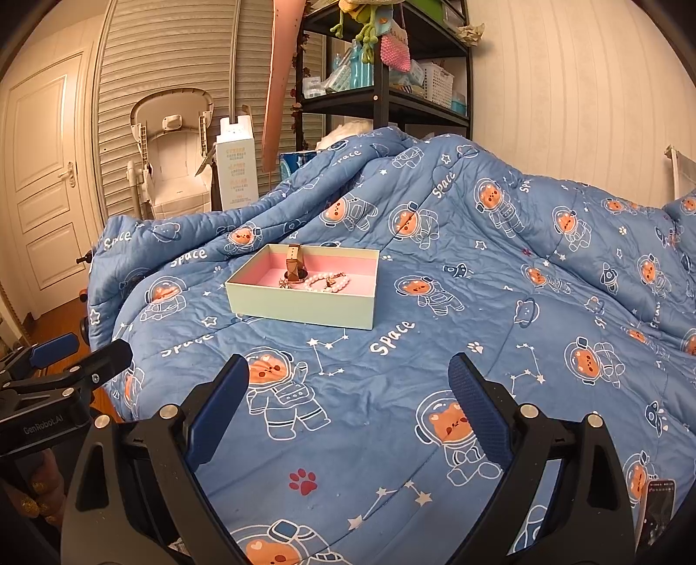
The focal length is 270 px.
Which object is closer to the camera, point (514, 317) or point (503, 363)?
point (503, 363)

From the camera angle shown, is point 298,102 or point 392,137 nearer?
point 392,137

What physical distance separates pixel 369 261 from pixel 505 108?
1300 millimetres

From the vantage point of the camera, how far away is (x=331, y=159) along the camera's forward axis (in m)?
0.627

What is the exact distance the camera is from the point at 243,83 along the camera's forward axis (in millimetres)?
1266

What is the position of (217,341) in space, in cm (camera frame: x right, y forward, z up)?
(-16.1, 29.8, -7.6)

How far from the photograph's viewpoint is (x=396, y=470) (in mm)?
168

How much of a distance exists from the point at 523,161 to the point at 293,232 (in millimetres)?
1249

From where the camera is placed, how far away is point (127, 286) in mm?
364

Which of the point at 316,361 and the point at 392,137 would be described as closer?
the point at 316,361

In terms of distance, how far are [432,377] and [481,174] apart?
446 millimetres

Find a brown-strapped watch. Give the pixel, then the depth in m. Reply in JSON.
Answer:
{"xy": [295, 262], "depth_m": 0.411}

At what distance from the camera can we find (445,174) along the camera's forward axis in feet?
1.649

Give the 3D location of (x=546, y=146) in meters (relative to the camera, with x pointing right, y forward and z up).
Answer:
(0.986, 0.929, 0.665)

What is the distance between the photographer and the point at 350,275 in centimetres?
46.1

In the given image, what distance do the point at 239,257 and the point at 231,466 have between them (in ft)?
1.356

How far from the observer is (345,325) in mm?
334

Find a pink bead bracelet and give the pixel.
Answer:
[326,283]

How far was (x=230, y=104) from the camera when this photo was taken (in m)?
1.272
